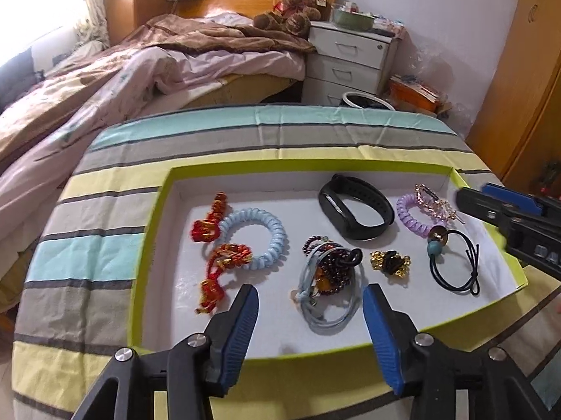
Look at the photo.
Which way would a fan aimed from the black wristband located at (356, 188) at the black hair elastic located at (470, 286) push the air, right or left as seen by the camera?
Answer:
right
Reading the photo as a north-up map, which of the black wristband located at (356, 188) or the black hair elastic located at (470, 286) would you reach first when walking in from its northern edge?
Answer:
the black wristband
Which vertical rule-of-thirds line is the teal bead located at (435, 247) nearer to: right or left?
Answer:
right
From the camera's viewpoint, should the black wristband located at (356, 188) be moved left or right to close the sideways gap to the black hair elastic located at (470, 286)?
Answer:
right
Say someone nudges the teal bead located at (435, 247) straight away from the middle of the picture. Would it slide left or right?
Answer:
right
